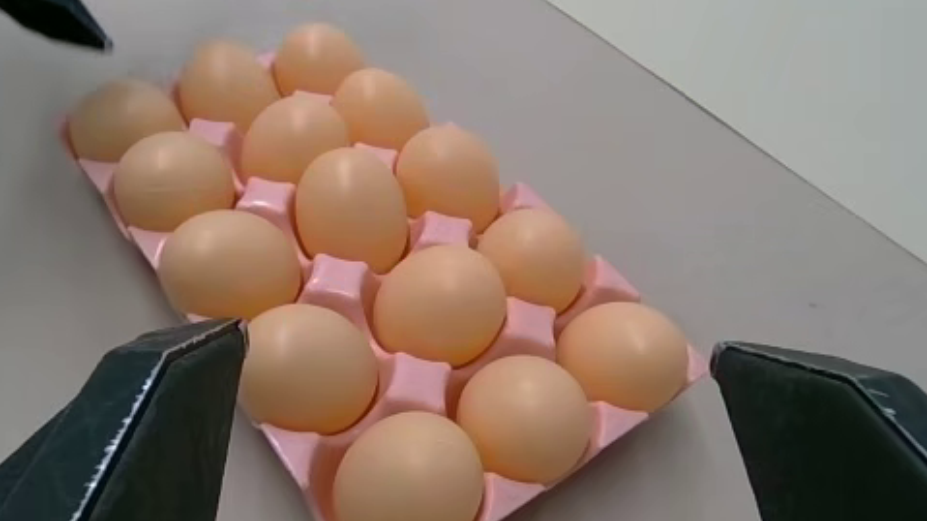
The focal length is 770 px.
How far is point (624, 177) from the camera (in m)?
0.36
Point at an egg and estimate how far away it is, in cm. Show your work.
Location: (409, 481)
Endpoints: (333, 490), (482, 490)
Size in the image = 482 - 333 = 149 px
Physical size: about 4.0 cm
Depth = focal length * physical size / size in the image = 770 * 4.0 / 149 = 20.7 cm
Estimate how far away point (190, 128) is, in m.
0.30
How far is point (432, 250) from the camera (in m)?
0.25
